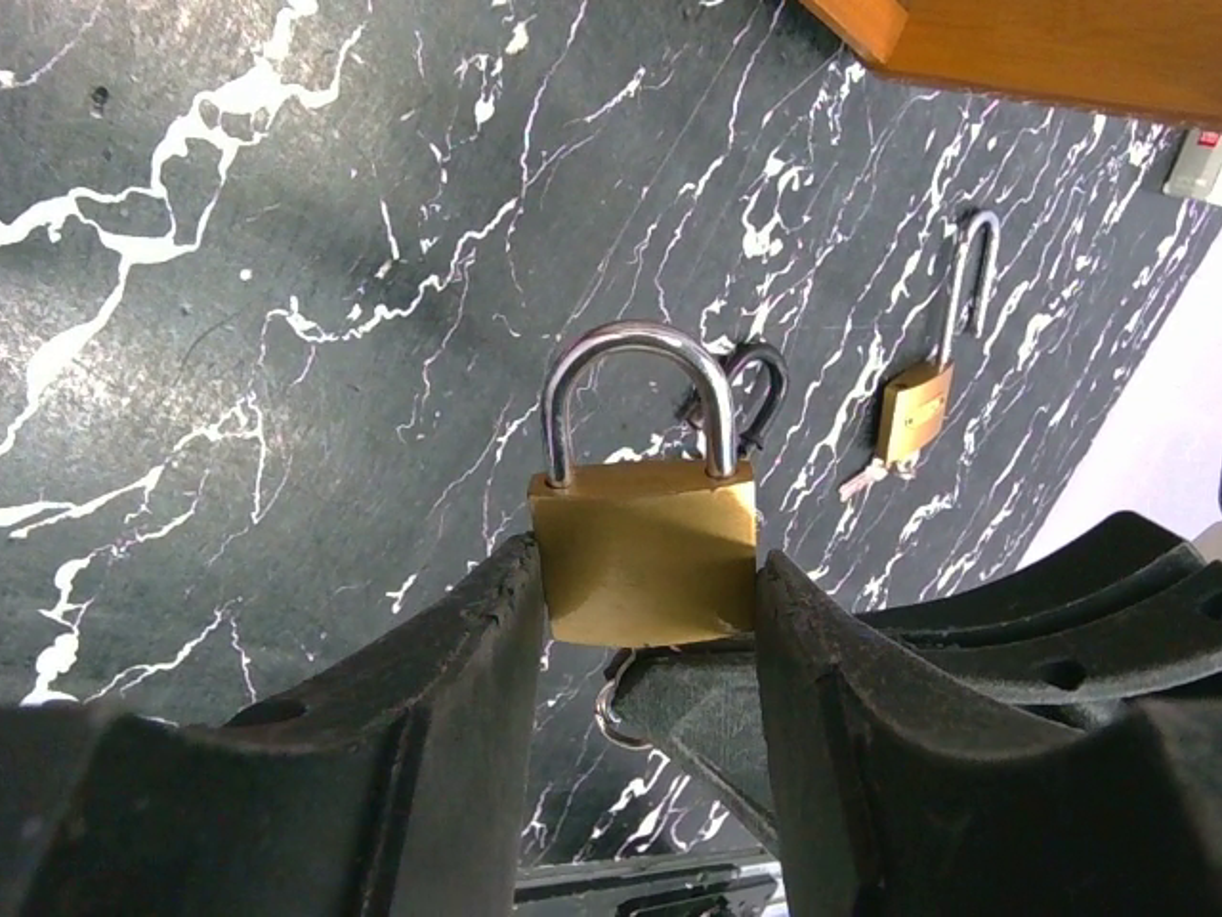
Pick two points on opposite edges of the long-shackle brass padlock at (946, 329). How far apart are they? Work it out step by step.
Real size: about 14.9 cm
Opposite edges: (889, 466), (995, 214)
Size in the image = sqrt((995 - 889)^2 + (466 - 214)^2) = 273 px
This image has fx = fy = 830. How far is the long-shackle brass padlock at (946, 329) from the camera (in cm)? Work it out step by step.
Distance = focal length * real size / size in the image = 830 * 14.9 / 273 = 45.3 cm
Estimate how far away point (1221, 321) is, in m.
0.75
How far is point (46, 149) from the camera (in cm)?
17.8
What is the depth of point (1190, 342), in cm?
75.7
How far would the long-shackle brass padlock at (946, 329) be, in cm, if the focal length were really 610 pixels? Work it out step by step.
Distance = focal length * real size / size in the image = 610 * 14.9 / 273 = 33.3 cm
